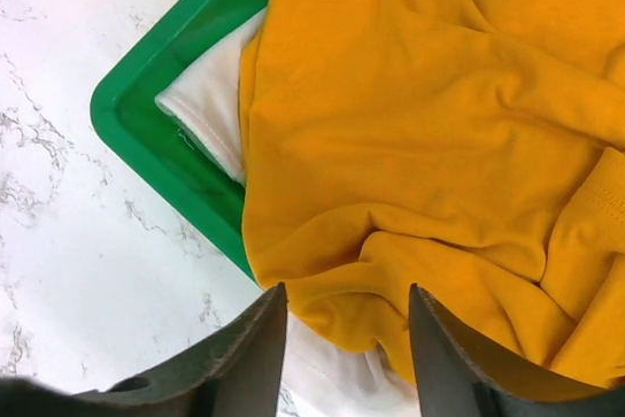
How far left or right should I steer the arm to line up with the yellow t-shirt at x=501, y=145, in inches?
3 in right
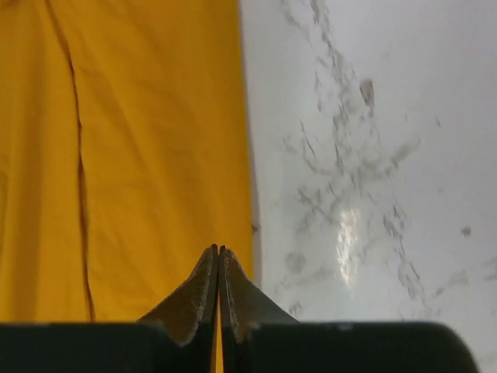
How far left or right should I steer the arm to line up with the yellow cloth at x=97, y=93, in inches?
3 in left
